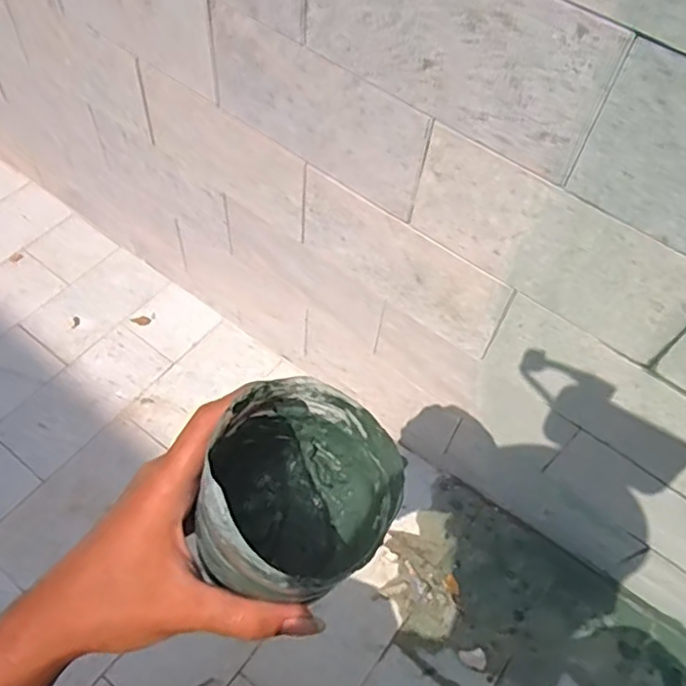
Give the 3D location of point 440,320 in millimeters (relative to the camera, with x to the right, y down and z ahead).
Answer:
(84, -20, 558)

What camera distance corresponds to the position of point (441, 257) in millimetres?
505

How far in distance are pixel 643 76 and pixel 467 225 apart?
0.17 m

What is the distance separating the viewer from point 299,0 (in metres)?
0.42

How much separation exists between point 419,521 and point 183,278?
0.44 m

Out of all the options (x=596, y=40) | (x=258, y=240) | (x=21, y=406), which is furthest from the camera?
(x=21, y=406)

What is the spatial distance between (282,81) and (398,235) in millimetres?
146

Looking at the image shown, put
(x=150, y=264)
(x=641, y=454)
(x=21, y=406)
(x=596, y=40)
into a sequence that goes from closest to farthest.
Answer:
(x=596, y=40), (x=641, y=454), (x=21, y=406), (x=150, y=264)

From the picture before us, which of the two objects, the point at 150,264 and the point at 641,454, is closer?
the point at 641,454

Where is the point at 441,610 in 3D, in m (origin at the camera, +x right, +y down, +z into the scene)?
(0.101, 0.275, 0.664)

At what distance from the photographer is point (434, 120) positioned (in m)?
0.42

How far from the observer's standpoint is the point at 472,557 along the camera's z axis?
698 millimetres

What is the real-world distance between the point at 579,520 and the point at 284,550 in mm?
413

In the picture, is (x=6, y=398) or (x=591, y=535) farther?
(x=6, y=398)

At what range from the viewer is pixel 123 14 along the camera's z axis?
56.0 centimetres

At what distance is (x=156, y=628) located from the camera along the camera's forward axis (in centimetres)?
29.0

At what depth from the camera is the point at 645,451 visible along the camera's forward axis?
0.50 meters

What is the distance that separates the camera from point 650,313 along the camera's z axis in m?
0.41

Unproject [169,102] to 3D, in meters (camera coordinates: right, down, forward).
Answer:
(-0.162, -0.225, 0.602)

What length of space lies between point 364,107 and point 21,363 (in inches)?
23.65

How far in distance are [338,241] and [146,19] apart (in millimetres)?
246

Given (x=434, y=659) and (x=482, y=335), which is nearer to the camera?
(x=482, y=335)

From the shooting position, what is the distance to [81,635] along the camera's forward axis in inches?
11.34
